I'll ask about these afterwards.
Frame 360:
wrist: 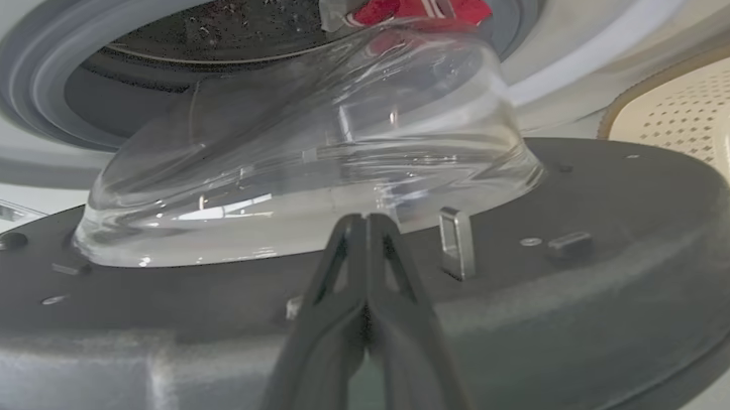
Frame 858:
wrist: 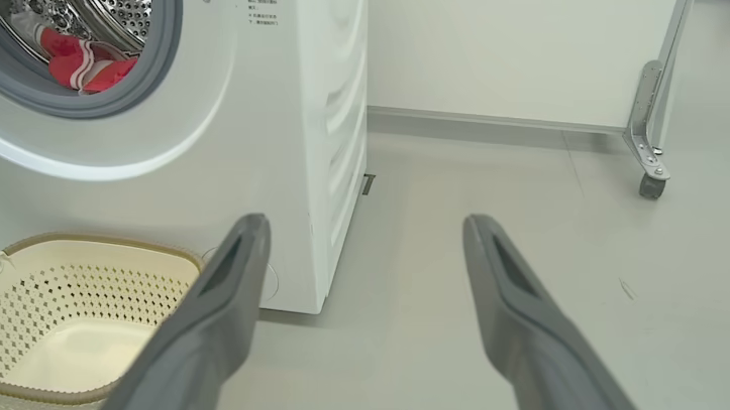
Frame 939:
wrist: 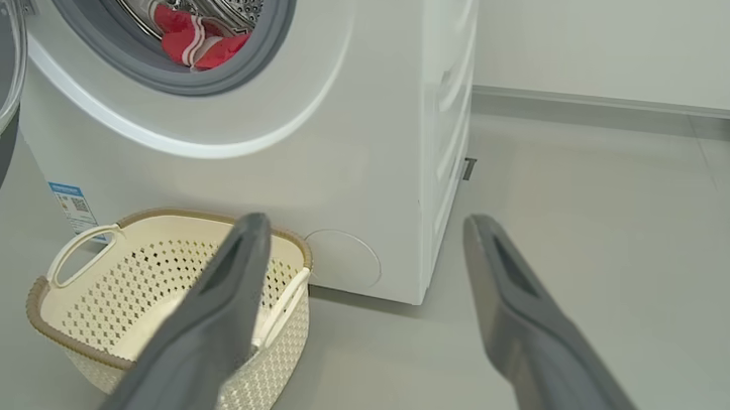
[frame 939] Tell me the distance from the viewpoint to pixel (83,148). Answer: 672 mm
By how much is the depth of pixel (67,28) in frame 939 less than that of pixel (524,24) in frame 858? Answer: 447 mm
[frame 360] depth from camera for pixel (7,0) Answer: 174 mm
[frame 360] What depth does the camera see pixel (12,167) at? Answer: 334 mm
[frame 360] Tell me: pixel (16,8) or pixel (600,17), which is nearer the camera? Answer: pixel (16,8)
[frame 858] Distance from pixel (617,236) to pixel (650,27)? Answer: 426 mm
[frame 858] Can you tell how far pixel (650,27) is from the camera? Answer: 1013 mm
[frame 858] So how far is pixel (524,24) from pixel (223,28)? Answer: 734 mm
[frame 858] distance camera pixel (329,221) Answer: 675 mm
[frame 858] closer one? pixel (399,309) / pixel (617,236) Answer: pixel (399,309)
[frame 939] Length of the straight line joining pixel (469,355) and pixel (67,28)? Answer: 638 mm
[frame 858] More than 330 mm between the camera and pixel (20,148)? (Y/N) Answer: Y
